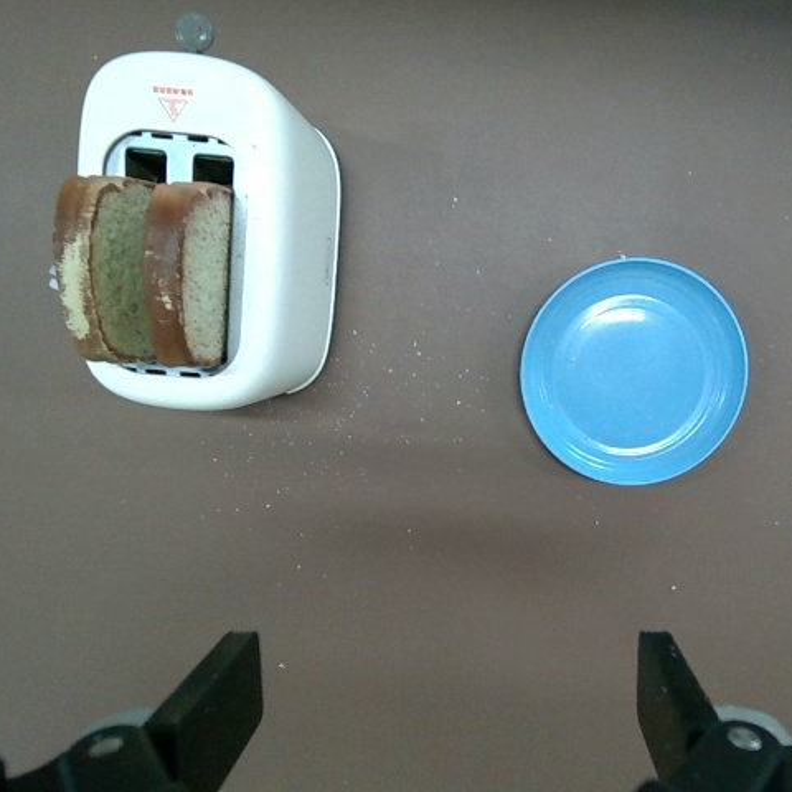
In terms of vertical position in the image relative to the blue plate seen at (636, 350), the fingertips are further down.
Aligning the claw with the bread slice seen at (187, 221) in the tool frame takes 14.8 centimeters to the left and 14.1 centimeters up.
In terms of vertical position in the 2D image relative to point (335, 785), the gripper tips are further up.
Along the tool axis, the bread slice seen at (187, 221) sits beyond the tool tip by 17.7 centimeters.
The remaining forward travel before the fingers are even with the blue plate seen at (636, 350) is 41.3 centimeters.
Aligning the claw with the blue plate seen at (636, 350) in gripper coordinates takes 13.7 centimeters to the right and 7.3 centimeters up.
